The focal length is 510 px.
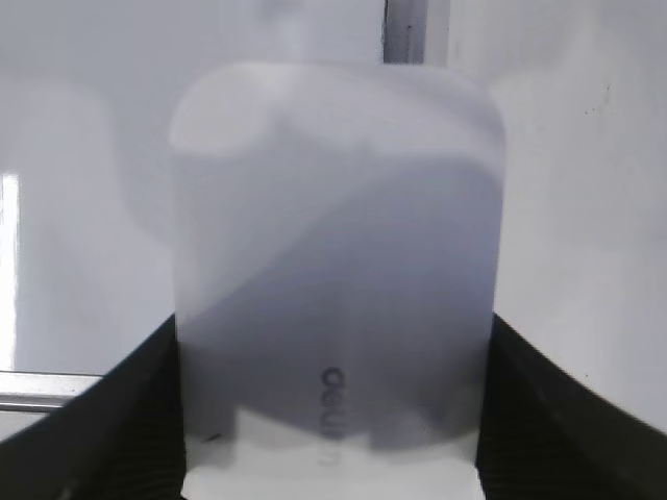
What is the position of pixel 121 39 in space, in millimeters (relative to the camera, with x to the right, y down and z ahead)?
(-99, -89, 238)

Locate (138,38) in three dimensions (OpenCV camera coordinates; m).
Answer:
(-0.091, -0.089, 0.237)

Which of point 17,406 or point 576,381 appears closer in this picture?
point 576,381

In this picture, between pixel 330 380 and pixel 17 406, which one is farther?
pixel 17 406

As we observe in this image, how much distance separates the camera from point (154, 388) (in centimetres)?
8.5

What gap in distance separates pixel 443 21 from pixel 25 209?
215 millimetres

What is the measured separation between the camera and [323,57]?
0.773ft

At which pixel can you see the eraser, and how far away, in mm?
(334, 229), 106 mm

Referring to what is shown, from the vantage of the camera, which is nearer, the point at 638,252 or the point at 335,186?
the point at 335,186

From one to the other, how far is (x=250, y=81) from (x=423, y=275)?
0.05 m

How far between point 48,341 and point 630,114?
0.969 ft

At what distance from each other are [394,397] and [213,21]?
19.4 centimetres

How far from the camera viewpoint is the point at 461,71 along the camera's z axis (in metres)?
0.24

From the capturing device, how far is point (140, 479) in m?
0.08

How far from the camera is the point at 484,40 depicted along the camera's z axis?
237mm

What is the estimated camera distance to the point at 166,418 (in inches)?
3.57

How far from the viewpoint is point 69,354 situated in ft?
0.82

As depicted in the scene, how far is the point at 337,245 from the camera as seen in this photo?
0.347 ft
